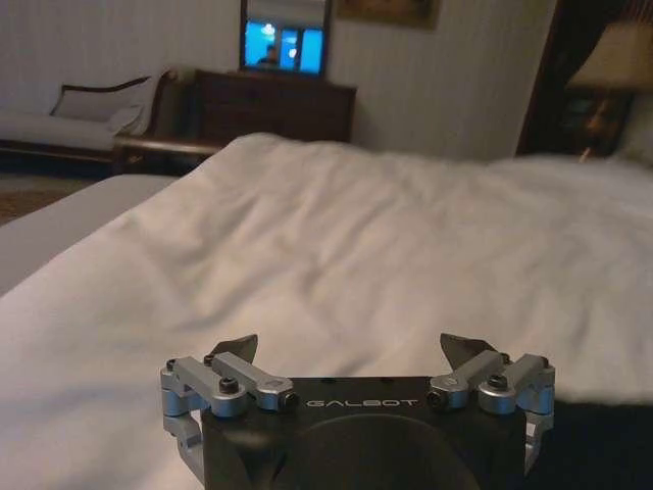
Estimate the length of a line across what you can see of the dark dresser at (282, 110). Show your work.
Actual size ~ 112.4 cm
Edge pixels: (198, 106), (352, 114)
Apparent size = sqrt((352 - 198)**2 + (114 - 106)**2) = 154 px
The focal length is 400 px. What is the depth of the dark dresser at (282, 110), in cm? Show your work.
Depth = focal length * actual size / apparent size = 400 * 112.4 / 154 = 291.9 cm
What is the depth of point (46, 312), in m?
0.302
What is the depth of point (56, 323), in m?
0.298
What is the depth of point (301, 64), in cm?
328.4
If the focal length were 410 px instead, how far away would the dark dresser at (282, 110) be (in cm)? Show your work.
Depth = focal length * actual size / apparent size = 410 * 112.4 / 154 = 299.2 cm
